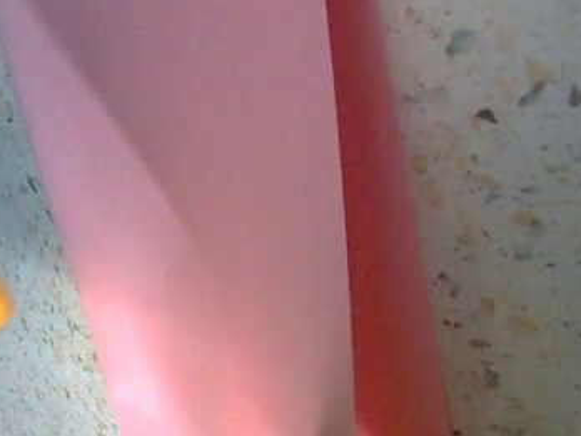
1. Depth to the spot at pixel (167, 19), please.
10.2 centimeters.
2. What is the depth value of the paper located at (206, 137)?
10.3 centimeters.
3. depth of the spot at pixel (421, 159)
7.7 centimeters.
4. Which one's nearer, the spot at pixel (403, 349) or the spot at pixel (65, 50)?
The spot at pixel (403, 349).
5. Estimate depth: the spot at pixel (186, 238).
11.4 centimeters.
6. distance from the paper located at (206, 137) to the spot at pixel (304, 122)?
2.2 centimeters.
